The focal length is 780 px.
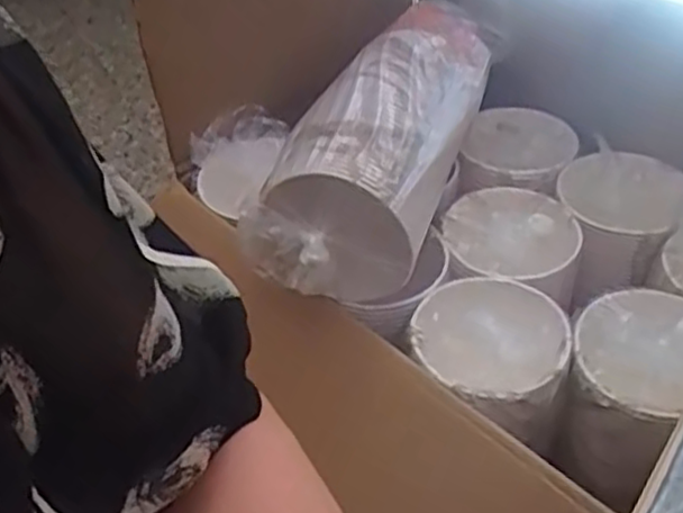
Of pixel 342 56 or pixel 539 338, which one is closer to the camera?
pixel 539 338

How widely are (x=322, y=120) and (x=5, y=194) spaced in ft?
1.770

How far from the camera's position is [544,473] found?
2.217 feet

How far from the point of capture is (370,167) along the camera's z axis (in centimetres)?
72.3

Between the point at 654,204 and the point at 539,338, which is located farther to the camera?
the point at 654,204

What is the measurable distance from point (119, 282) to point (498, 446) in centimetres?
50.0

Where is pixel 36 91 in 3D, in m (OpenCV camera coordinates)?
(-0.101, -0.054, 0.260)

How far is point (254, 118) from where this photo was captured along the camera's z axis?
96.5 centimetres

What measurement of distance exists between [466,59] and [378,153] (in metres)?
0.209

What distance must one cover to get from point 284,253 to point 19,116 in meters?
0.521

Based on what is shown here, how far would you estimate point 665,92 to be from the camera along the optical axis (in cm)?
98.2

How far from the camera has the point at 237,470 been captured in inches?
12.84

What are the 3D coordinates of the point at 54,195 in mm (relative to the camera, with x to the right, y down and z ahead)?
(-96, -20, 262)

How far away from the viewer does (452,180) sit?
0.959 m

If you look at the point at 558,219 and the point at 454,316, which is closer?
the point at 454,316

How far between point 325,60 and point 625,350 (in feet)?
2.776

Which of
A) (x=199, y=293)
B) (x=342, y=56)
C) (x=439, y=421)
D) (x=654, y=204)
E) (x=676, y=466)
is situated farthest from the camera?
(x=342, y=56)

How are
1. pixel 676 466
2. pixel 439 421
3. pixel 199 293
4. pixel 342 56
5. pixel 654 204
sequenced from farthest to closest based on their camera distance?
pixel 342 56
pixel 654 204
pixel 439 421
pixel 676 466
pixel 199 293

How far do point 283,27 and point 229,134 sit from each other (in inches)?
25.82

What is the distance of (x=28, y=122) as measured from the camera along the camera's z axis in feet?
0.844

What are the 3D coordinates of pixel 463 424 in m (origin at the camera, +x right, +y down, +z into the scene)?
(0.114, 0.157, 0.721)

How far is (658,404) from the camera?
72.7 centimetres

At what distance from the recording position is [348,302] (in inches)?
32.56
